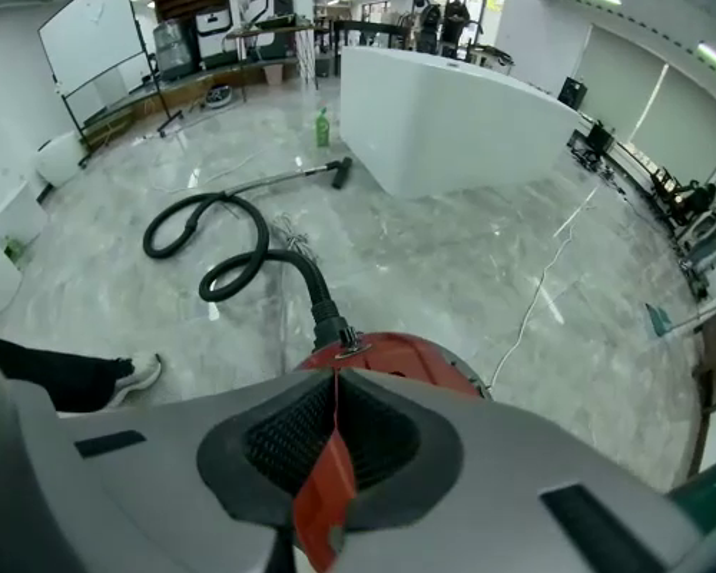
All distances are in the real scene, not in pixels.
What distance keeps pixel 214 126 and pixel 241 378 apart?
201.6cm

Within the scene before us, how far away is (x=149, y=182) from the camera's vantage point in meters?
0.910

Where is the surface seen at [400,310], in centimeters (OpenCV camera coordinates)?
(13.7, 7.7, 70.2)

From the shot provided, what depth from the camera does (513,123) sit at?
29.32 inches

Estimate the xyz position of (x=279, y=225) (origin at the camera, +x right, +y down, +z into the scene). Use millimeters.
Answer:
(-319, -247, 821)

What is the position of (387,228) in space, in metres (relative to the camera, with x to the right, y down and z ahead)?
(0.123, -0.236, 0.864)

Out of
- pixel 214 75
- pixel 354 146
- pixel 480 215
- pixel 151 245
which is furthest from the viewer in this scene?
pixel 214 75

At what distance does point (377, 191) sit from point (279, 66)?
2.912 m

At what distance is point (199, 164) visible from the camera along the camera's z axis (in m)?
1.023

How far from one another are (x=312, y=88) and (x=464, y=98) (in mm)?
2423

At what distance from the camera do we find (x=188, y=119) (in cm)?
141.8

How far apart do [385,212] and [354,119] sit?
2.007 feet

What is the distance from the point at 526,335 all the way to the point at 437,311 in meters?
0.367

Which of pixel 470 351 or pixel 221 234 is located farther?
pixel 221 234

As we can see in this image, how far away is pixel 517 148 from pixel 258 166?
4.777ft

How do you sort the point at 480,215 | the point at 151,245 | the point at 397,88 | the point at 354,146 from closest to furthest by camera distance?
the point at 397,88 < the point at 151,245 < the point at 480,215 < the point at 354,146

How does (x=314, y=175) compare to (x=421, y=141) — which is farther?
(x=314, y=175)

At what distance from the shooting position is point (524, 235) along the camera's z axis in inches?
37.11

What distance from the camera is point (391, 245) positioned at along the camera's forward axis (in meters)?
0.824

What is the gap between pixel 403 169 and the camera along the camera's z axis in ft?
2.697

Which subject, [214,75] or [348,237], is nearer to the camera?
[348,237]

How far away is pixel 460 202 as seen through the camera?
1000 mm

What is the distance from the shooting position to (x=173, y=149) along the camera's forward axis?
111.0 cm
